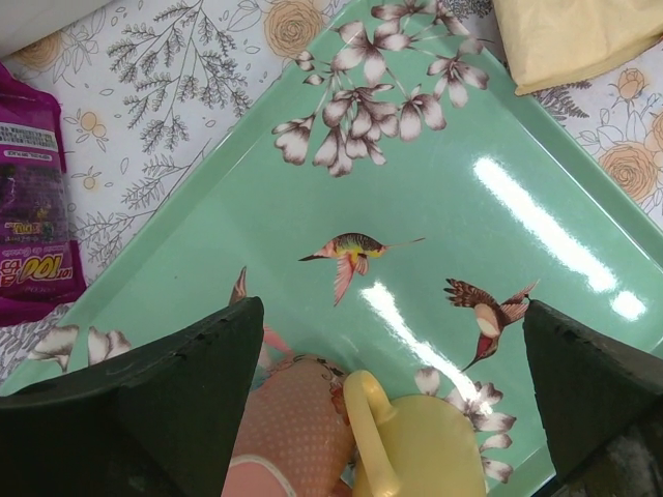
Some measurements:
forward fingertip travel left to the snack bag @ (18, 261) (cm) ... 8.5
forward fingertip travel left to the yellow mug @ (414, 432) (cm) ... 0.5
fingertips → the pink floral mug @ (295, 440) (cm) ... 11.8
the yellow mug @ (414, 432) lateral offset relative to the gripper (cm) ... right by 1.3
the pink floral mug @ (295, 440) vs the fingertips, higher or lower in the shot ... lower
